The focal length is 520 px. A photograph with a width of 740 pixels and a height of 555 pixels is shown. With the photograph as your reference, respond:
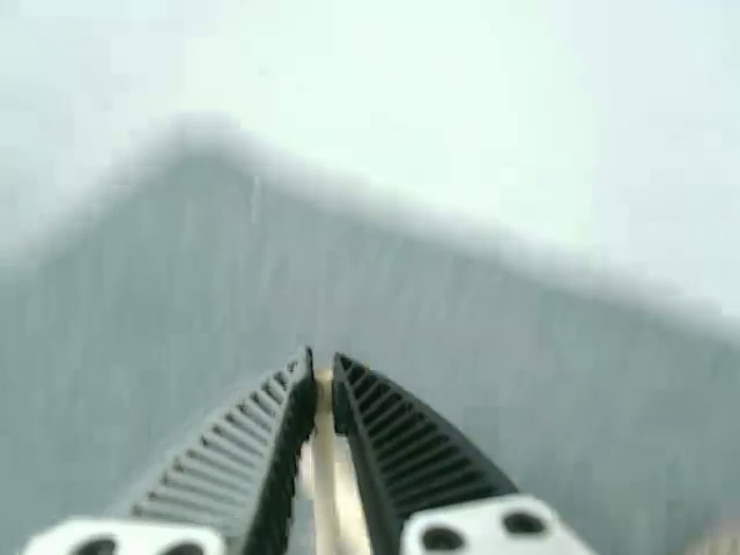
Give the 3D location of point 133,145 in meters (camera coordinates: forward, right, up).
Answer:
(0.520, -0.221, 0.125)

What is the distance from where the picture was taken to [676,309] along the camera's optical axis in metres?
0.444

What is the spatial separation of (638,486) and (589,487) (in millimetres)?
35

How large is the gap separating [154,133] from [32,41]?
0.138 metres

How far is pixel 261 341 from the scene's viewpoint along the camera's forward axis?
1.337 ft

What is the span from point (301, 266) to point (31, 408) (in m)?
0.219

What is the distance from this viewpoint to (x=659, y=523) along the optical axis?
1.099ft

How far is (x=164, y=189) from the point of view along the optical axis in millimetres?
480

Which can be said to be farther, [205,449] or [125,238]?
[125,238]

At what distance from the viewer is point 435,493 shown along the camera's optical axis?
0.084 meters

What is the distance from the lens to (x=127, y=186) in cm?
47.7

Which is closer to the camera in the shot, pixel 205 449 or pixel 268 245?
pixel 205 449

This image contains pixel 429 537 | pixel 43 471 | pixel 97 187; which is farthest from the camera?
pixel 97 187

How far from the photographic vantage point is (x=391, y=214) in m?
0.484

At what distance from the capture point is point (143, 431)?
365 millimetres

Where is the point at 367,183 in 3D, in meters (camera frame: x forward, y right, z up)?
(0.506, 0.008, 0.086)

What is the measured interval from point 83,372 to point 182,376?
0.228 feet
